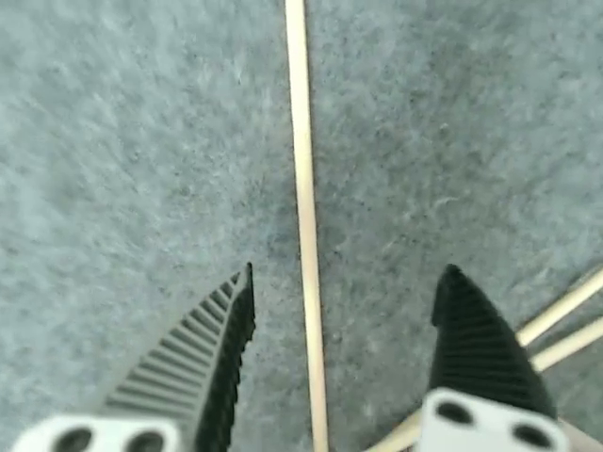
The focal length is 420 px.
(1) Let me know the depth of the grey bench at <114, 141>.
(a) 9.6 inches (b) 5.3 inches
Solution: (b)
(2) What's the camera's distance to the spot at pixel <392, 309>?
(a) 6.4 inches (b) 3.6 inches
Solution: (a)
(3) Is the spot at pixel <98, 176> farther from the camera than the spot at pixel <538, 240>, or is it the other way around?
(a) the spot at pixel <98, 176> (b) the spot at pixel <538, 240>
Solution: (b)
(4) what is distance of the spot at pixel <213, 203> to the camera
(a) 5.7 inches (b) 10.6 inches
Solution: (a)
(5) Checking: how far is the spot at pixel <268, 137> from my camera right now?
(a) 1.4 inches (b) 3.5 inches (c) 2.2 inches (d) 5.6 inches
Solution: (d)
